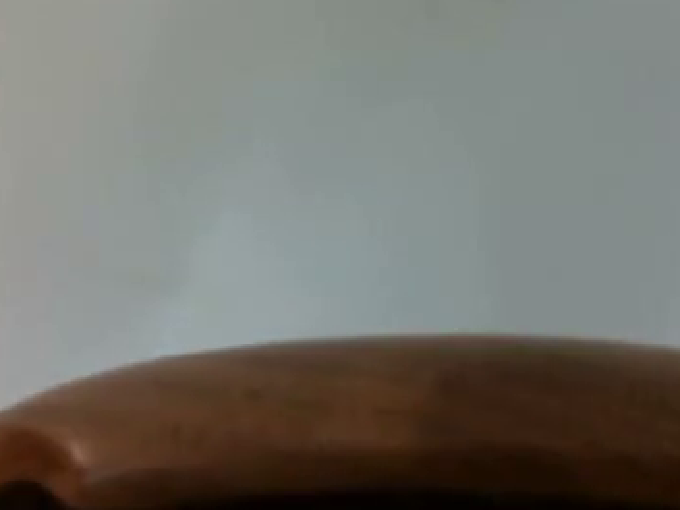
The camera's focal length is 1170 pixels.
The camera is separated from the table near (435, 62) by 346mm.
The camera's distance to the surface at (669, 97) comes out to 350mm.
The camera depth at the surface at (539, 169) is 351mm.
The surface at (406, 255) lies at roughly 351mm from the camera.
